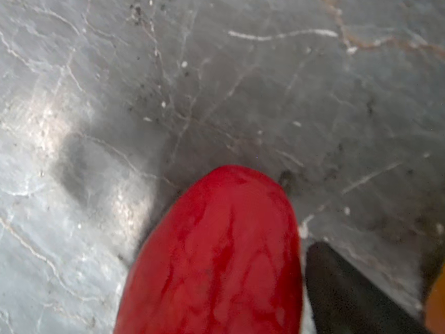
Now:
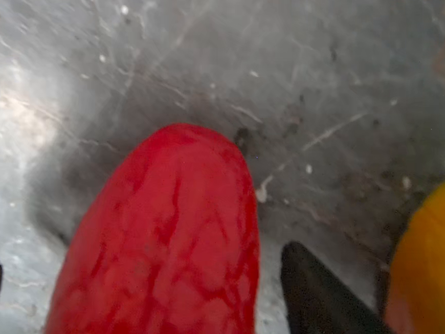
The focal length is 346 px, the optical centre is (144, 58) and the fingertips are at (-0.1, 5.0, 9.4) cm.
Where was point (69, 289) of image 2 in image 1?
[139, 304]
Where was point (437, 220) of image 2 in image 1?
out of view
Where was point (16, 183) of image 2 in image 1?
[83, 208]
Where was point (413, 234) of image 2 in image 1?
out of view
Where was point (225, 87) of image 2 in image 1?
[271, 134]
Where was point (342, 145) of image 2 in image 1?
[378, 190]
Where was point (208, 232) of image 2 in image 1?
[259, 263]
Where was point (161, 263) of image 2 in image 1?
[220, 286]
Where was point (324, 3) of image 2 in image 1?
[361, 65]
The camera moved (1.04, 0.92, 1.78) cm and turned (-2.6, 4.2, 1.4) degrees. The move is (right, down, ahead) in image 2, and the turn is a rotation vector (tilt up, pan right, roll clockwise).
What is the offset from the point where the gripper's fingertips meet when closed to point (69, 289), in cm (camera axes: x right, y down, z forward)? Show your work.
In image 1: (139, 304)
Lens distortion: small
Without the rotation = (139, 304) rotated by (2.6, -4.2, -1.4) degrees = (120, 282)
Parallax in x = 120 - 69 = 51 px
Pixels from centre = 120 - 144 = -24 px
Depth = (focal length · move right - pixels from centre · move ahead) / parallax = (346 · 1.04 - (-24) · 1.78) / 51 = (359.84 - (-42.72)) / 51 = 402.56 / 51 = 7.9 cm
Right of the camera ≈ -1.7 cm
Down from the camera ≈ 4.9 cm
From the fingertips = (right, down, depth) - fingertips = (-1.7, 4.9, 7.9) - (-0.1, 5.0, 9.4) = (-1.6, -0.1, -1.5) cm
Between the fingers? yes
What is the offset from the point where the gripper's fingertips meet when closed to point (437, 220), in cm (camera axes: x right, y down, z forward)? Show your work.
In image 1: out of view, so can't triangulate
Depth ≈ 8.4 cm
Right of the camera ≈ 7.2 cm
Down from the camera ≈ 3.7 cm
From the fingertips = (right, down, depth) - fingertips = (7.2, 3.7, 8.4) - (-0.1, 5.0, 9.4) = (7.3, -1.3, -1.0) cm
Between the fingers? no
